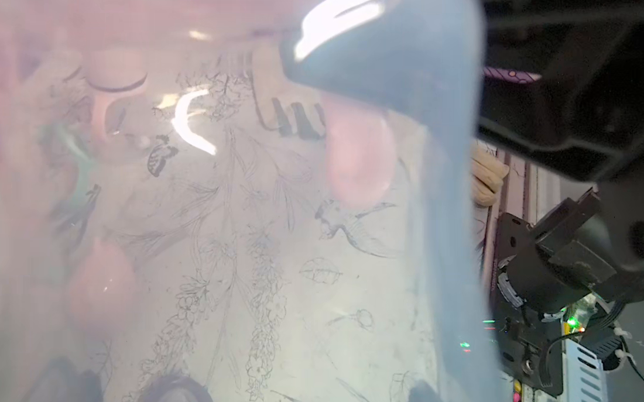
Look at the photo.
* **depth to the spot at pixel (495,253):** 51.9 centimetres
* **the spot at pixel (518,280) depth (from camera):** 47.1 centimetres
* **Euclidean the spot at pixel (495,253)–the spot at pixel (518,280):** 5.2 centimetres
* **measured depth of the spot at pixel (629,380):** 47.3 centimetres
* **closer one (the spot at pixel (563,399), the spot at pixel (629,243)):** the spot at pixel (629,243)
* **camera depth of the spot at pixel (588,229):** 38.8 centimetres
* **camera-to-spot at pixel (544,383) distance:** 43.4 centimetres
